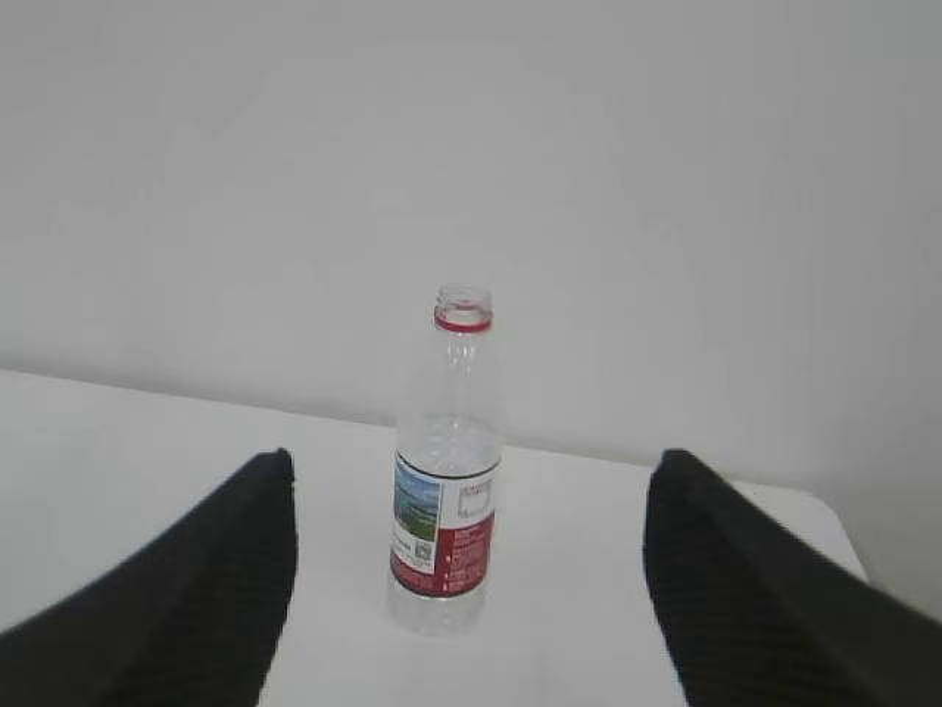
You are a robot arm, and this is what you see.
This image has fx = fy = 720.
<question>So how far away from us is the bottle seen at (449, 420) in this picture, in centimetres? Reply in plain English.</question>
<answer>In this image, the depth of the bottle seen at (449, 420) is roughly 39.8 centimetres.</answer>
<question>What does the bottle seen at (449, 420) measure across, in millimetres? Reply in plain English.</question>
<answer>Measured across, the bottle seen at (449, 420) comes to 58 millimetres.</answer>
